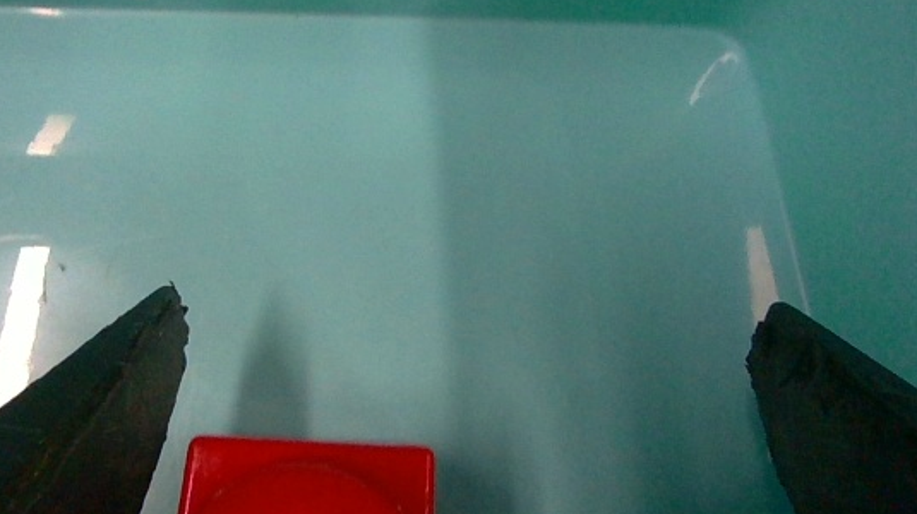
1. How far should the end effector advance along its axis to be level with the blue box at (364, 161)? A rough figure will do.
Roughly 4 centimetres
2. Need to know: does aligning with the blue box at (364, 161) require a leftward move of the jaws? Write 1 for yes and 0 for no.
1
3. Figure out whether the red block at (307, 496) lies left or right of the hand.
Left
